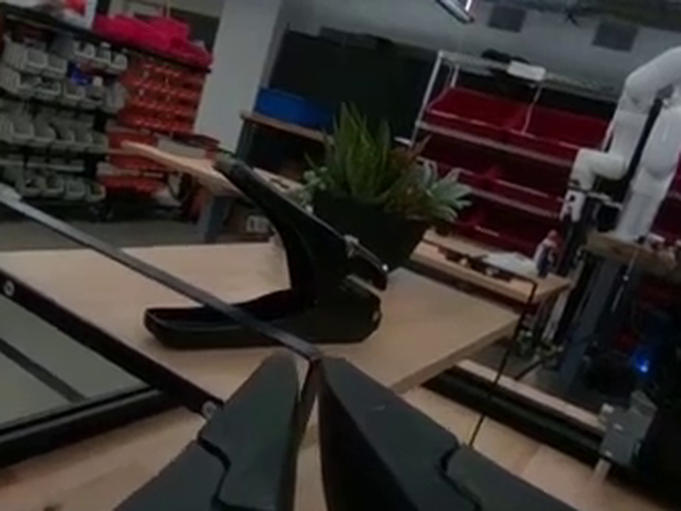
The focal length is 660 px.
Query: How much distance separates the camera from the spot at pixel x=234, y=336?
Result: The z-distance from the camera to the spot at pixel x=234, y=336 is 11.7 in.
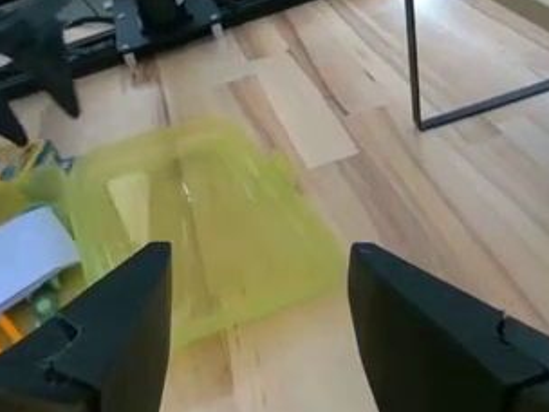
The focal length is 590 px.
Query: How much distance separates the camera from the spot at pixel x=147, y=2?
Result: The z-distance from the camera to the spot at pixel x=147, y=2 is 25.7 in.
